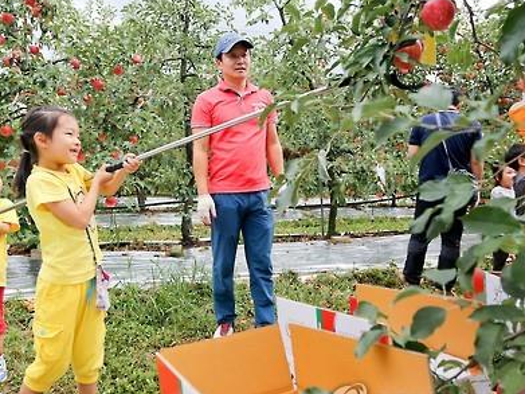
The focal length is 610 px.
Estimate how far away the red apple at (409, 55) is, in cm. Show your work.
Endpoints: (408, 41), (408, 72)
Actual size ≈ 5.3 cm
Size in the image = 72 − 41 = 31 px
Distance from the camera = focal length × actual size / size in the image = 610 × 5.3 / 31 = 104.3 cm
